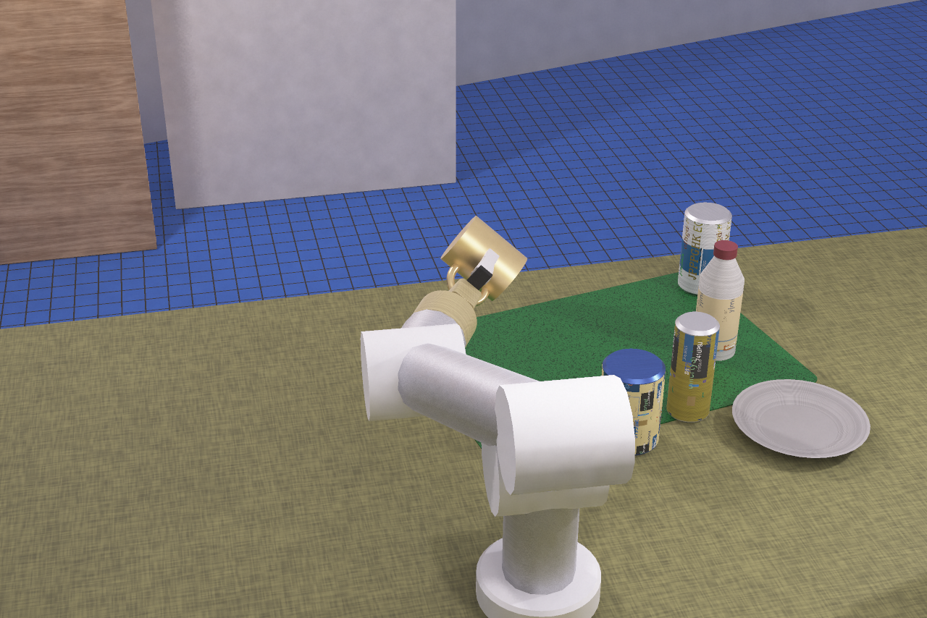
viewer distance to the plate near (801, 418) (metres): 1.63
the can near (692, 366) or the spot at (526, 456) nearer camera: spot at (526, 456)
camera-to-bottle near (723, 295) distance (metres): 1.70
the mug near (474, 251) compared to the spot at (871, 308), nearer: mug near (474, 251)
